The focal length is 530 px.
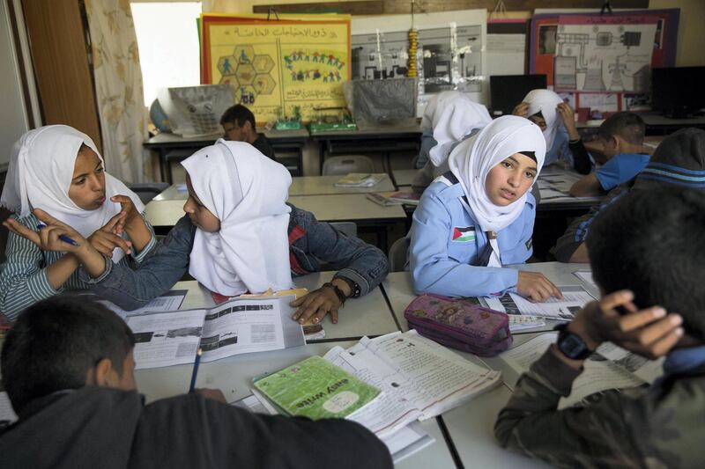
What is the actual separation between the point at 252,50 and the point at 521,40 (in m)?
2.55

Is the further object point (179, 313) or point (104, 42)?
point (104, 42)

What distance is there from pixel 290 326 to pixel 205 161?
573 millimetres

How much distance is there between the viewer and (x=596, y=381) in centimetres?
109

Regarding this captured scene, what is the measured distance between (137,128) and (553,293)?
13.2 feet

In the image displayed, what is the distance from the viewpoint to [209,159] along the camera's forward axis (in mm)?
1601

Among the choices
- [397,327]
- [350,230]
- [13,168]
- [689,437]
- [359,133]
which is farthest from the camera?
[359,133]

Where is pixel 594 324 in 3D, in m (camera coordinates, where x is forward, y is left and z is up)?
(0.82, -0.37, -0.14)

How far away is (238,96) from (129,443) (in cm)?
476

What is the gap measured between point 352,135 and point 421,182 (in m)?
1.73

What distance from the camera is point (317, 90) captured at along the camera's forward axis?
5188 millimetres

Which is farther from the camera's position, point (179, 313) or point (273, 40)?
point (273, 40)

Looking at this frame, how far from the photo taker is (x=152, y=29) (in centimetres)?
490

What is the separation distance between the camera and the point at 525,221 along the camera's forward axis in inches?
74.0

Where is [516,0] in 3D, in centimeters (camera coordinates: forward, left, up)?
(497, -154, 219)

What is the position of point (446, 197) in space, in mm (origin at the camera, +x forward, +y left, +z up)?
(1715, -303, 119)

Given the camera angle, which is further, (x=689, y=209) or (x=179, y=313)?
(x=179, y=313)

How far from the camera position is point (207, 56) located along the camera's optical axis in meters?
4.98

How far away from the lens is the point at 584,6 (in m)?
5.00

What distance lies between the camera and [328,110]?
205 inches

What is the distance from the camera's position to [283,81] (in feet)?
16.9

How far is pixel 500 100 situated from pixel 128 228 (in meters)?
4.09

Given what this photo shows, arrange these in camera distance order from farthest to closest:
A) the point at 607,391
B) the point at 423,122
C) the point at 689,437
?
the point at 423,122
the point at 607,391
the point at 689,437
